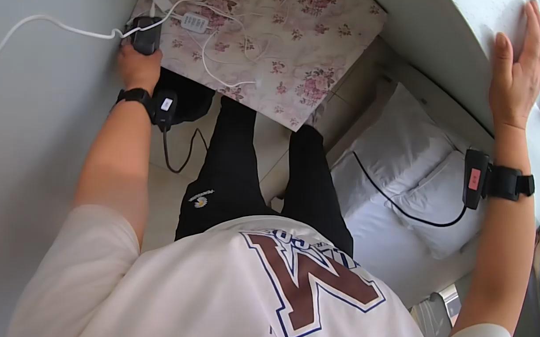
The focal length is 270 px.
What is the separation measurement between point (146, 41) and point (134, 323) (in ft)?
1.627

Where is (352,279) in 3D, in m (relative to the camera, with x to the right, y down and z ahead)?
(0.087, 0.109, 0.249)

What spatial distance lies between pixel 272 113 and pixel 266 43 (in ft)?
0.584

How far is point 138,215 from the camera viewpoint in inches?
10.95

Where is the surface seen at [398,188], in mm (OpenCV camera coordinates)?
(437, 62, 843)

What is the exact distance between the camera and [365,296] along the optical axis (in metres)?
0.228

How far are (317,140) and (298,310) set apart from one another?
2.696ft

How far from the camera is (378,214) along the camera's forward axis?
92.3 centimetres

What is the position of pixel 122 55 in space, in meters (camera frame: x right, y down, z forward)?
(-0.279, -0.227, 0.440)

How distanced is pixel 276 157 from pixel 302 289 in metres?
1.088

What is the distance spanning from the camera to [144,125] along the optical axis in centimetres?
36.2

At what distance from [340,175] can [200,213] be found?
2.143 feet

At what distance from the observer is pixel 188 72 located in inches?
22.36

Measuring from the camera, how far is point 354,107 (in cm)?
110.5

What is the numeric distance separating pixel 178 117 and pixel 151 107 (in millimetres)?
468

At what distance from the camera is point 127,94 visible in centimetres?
37.3

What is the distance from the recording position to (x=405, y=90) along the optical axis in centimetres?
82.5

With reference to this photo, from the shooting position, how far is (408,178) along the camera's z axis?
2.668 feet
